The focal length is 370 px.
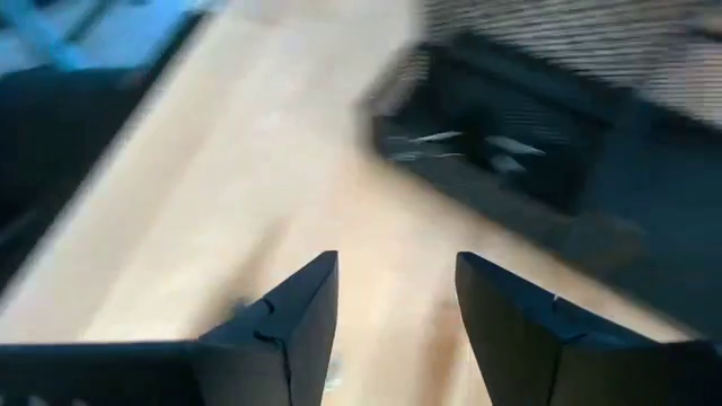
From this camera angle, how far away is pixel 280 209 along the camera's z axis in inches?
7.64

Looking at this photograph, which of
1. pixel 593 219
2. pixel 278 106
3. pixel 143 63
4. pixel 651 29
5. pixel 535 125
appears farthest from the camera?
pixel 143 63

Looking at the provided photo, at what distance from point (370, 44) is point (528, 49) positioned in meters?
0.098

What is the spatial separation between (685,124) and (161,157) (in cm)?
28.6

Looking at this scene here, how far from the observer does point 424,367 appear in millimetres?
156

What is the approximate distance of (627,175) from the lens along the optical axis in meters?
0.177

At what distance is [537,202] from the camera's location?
0.166 m

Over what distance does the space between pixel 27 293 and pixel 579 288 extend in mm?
274

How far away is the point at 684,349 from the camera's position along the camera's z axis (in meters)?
0.038

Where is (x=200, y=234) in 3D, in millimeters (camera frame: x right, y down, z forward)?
(-89, 16, 193)

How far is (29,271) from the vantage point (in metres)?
0.194

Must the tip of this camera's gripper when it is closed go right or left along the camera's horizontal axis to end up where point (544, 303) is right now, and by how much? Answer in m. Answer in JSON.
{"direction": "right", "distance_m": 0.024}

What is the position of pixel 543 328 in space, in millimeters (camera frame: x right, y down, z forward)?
(30, 21, 62)

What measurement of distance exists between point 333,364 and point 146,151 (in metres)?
0.168

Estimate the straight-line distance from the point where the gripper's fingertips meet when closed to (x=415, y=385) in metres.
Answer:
0.074

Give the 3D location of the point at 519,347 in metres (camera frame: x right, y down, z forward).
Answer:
(0.029, 0.028, 0.070)

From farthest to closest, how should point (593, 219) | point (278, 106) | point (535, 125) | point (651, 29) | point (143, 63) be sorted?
1. point (143, 63)
2. point (278, 106)
3. point (535, 125)
4. point (593, 219)
5. point (651, 29)

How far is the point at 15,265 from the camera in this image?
0.196 meters

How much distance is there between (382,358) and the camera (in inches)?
6.27

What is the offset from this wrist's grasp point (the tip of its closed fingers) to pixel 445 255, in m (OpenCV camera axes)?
(0.026, 0.006, 0.066)

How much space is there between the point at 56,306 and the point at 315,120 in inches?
6.54

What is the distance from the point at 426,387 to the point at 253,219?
0.117m

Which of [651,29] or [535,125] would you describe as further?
[535,125]

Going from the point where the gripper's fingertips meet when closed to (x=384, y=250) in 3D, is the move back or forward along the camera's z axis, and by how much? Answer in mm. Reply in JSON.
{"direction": "forward", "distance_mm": 70}

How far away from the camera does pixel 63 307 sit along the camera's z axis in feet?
0.604

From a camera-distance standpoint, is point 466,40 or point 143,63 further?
point 143,63
